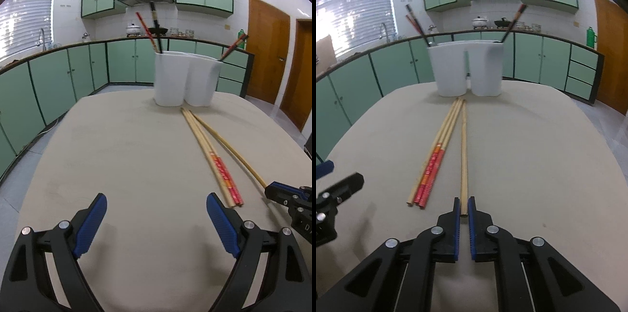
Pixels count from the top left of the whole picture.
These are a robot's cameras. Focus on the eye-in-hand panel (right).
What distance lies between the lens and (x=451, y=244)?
69 millimetres

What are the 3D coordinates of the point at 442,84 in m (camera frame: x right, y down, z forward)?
(-0.061, -0.156, 0.287)

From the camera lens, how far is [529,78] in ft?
5.635

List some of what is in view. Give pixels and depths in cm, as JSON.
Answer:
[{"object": "white two-compartment holder", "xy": [486, 68], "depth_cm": 25.2}, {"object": "separate plain wooden chopstick", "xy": [463, 158], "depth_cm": 17.4}]

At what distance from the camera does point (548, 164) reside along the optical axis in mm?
165

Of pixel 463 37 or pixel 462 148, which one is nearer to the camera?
pixel 462 148

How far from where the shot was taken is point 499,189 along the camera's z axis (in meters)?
0.147

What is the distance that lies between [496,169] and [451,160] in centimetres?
5.5

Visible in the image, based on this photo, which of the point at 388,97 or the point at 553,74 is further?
the point at 553,74

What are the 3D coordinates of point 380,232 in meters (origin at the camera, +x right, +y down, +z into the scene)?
(-0.094, 0.078, 0.114)

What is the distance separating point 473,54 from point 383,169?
250 mm

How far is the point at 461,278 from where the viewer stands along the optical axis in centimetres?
8.8

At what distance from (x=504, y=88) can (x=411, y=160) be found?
282mm

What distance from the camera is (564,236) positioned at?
10.4 cm

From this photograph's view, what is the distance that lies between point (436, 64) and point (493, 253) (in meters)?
0.311

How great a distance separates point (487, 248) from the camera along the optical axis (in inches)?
2.61

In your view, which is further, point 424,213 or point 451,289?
point 424,213

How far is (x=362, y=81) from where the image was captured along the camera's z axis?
934 mm
